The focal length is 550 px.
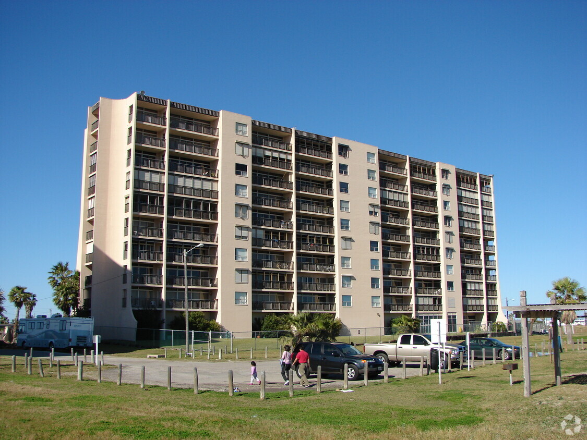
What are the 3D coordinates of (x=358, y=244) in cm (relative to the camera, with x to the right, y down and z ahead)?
(823, 313, 6881)

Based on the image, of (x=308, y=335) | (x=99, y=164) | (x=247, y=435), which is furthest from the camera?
(x=99, y=164)

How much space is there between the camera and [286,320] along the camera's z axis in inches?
1758

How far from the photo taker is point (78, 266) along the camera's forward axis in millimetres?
60406

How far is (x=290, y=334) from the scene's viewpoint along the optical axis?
43.4 metres

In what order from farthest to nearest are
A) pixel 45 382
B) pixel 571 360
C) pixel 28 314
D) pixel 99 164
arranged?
pixel 28 314 → pixel 99 164 → pixel 571 360 → pixel 45 382

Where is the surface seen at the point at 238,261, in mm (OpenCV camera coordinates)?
(-5825, 4411, 58000)

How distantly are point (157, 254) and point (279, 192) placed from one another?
1750 cm

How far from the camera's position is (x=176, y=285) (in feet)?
176

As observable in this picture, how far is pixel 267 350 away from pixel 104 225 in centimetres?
2415

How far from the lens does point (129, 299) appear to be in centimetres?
5119

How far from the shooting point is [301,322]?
4325 cm

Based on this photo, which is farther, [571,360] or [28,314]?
[28,314]

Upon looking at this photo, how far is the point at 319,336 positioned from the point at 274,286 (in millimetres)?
19359

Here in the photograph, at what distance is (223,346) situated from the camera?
46344 millimetres

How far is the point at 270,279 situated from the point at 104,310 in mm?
17899

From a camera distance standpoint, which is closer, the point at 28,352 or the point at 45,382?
the point at 45,382

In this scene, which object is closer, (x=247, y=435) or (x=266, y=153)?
(x=247, y=435)

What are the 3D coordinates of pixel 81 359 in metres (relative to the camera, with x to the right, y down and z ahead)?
(-14.10, 9.29, 36.31)

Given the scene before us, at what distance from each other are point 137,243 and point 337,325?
2103 cm

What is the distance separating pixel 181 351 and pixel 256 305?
1678 cm

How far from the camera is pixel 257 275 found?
60625 millimetres

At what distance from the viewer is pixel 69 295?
57.8m
